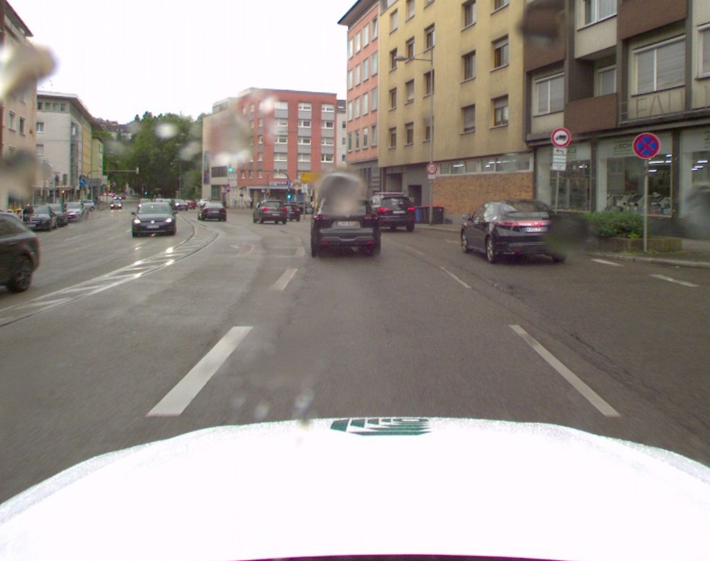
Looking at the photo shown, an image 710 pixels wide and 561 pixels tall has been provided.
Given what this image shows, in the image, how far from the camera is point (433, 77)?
1381 inches

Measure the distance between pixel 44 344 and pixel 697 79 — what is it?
17.4m

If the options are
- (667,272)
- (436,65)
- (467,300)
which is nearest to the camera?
(467,300)

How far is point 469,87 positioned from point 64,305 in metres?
25.3

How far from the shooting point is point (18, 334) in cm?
715

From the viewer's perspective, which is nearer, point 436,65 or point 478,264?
point 478,264

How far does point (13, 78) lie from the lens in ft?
158

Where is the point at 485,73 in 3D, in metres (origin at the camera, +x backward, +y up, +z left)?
(-28.12, 10.03, -6.49)

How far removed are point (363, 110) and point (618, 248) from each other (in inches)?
1473

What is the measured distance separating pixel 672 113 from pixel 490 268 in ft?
30.5

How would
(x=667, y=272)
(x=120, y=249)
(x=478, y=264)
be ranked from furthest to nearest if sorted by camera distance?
(x=120, y=249), (x=478, y=264), (x=667, y=272)

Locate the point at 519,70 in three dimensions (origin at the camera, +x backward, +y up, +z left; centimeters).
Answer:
(-2528, 918, -734)

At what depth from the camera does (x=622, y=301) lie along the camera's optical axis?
836 centimetres

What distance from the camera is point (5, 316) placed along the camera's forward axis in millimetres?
8345

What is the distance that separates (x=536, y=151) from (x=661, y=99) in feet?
24.6

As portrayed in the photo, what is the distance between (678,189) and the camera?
17964 mm

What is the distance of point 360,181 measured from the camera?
51.3 m

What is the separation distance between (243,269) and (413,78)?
91.4 ft

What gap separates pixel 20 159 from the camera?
52884 mm

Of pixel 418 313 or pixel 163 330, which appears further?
pixel 418 313

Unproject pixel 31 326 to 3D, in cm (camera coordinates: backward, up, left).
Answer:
(-771, -52, 399)

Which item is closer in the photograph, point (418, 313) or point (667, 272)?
point (418, 313)

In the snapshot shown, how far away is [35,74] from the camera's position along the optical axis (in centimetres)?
5704
